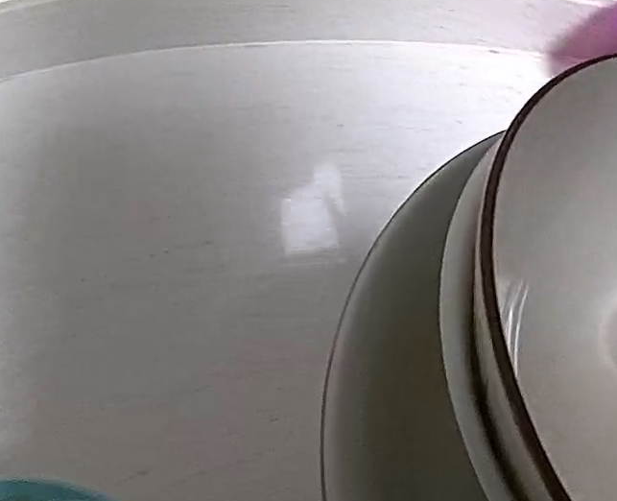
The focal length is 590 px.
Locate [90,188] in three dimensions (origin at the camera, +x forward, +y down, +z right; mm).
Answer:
(307, -38, -118)

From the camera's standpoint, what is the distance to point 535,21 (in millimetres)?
388

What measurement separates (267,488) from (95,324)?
0.356 ft

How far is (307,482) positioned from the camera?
218 millimetres

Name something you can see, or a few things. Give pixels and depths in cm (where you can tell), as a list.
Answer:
- worktop (109,251): 28.2 cm
- white plate (388,443)

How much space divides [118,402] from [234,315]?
0.064 metres

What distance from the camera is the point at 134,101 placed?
0.350 m

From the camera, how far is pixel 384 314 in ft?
0.318

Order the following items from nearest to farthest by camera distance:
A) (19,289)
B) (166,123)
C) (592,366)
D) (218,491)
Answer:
(592,366) → (218,491) → (19,289) → (166,123)

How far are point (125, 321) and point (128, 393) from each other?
3.6cm

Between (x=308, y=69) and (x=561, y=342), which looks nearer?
(x=561, y=342)

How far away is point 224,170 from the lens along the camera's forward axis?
1.035ft

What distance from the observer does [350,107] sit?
1.147 ft

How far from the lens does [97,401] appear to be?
23.5 cm

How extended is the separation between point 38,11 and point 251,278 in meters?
0.235

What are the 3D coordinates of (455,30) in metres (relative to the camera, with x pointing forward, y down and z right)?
(0.393, -0.160, 0.094)

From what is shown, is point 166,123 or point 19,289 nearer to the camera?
point 19,289

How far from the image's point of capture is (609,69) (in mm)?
93
